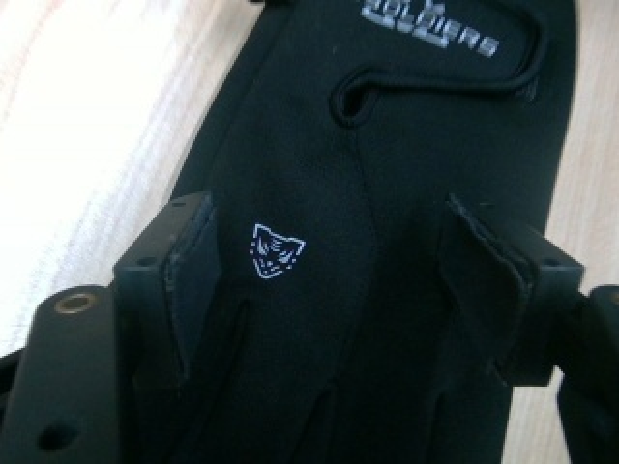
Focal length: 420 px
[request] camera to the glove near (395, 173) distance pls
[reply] 107mm
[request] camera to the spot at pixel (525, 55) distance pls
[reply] 117mm
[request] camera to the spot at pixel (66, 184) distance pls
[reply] 119mm
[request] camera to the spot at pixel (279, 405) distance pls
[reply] 93mm
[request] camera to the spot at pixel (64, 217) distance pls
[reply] 118mm
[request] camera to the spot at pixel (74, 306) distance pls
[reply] 68mm
